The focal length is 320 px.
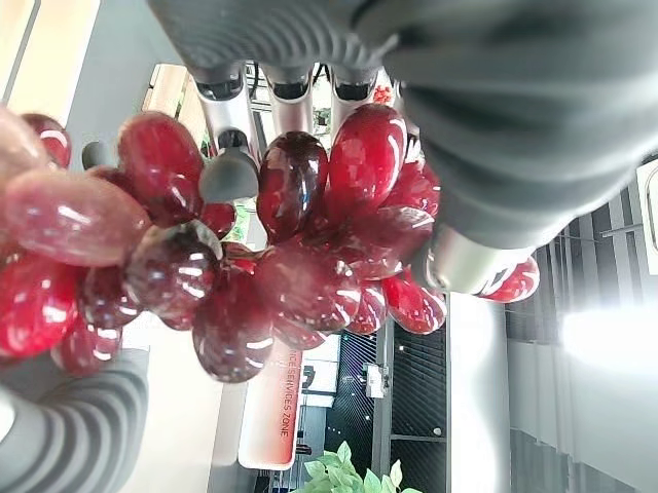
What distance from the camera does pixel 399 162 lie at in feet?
0.37

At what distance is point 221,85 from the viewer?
109 mm

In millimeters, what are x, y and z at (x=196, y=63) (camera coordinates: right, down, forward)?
(-37, -53, 86)

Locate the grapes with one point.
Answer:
[299,257]

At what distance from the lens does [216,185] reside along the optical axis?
0.11 m

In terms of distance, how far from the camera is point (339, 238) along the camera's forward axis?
0.11 metres

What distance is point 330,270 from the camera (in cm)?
9.9

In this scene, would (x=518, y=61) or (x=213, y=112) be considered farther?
(x=213, y=112)

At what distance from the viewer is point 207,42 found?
0.07 meters

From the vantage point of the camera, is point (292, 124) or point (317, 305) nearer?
point (317, 305)

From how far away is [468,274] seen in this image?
90mm

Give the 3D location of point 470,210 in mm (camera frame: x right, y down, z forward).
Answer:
(30, -12, 72)

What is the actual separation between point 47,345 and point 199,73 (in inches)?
4.05

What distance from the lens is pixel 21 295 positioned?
0.10 m

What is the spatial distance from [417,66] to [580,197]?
0.126 feet

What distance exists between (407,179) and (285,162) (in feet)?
0.15
